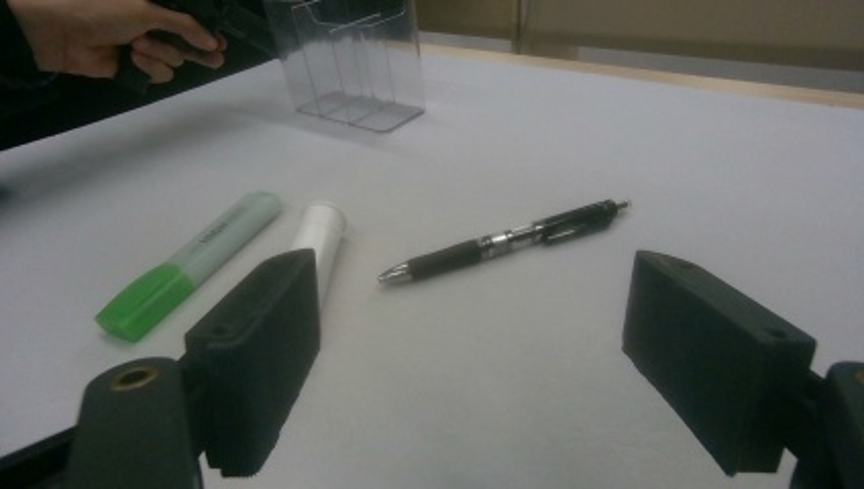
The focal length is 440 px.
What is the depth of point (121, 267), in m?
0.262
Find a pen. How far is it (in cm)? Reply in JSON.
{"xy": [577, 223], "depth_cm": 24.5}
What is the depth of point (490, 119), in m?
0.382
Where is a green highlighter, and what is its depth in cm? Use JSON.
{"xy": [159, 290], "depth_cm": 22.3}
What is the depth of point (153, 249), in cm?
27.4
